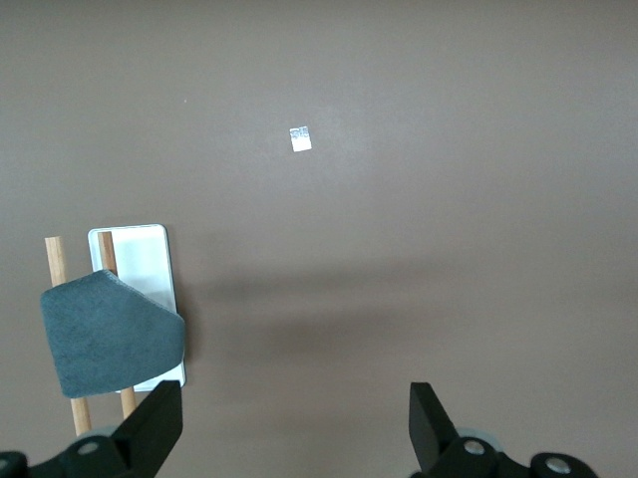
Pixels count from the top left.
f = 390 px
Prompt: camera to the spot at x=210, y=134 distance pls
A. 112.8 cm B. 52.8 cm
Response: B

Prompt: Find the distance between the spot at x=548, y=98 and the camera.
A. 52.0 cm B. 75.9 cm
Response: A

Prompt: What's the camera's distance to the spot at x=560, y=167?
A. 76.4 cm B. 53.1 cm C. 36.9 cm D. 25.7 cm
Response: B

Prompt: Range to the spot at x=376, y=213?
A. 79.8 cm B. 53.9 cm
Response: B

